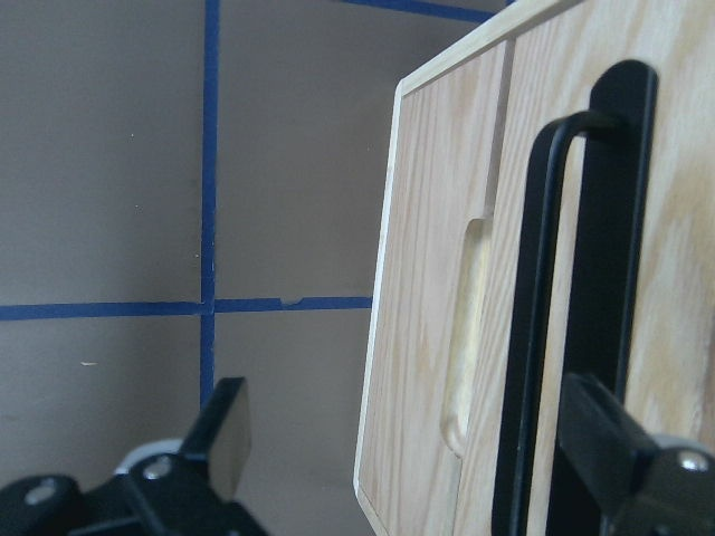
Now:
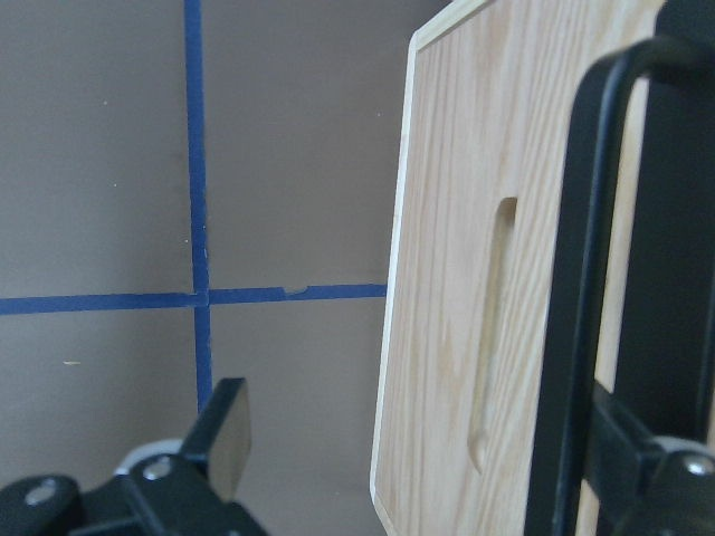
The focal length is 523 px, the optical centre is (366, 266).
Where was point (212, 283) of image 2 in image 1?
[218, 293]
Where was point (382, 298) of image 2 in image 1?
[367, 309]
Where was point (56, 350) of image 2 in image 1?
[76, 351]
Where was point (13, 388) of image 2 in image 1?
[35, 385]
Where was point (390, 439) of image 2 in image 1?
[374, 435]
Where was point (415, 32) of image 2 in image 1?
[400, 81]
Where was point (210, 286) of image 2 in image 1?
[216, 296]
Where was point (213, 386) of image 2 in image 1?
[214, 387]
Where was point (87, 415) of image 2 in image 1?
[101, 412]
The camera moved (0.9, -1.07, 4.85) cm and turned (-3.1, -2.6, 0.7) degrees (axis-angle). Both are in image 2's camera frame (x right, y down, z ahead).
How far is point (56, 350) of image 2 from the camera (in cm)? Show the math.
Match in image 1: (76, 351)
Lens distortion: small
Without the rotation = (76, 351) rotated by (3.1, 2.6, -0.7) degrees = (109, 324)
Parallax in x = 109 − 56 = 53 px
Pixels from centre = 109 − 366 = -257 px
Depth = (focal length × move right − pixels from centre × move ahead) / parallax = (523 × 0.9 − (-257) × 4.85) / 53 = (470.7 − (-1246.45)) / 53 = 1717.15 / 53 = 32.4 cm
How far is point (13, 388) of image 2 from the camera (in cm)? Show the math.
Match in image 1: (35, 385)
Lens distortion: small
Without the rotation = (35, 385) rotated by (3.1, 2.6, -0.7) degrees = (72, 357)
Parallax in x = 72 − 13 = 59 px
Pixels from centre = 72 − 366 = -294 px
Depth = (focal length × move right − pixels from centre × move ahead) / parallax = (523 × 0.9 − (-294) × 4.85) / 59 = (470.7 − (-1425.9)) / 59 = 1896.6 / 59 = 32.1 cm
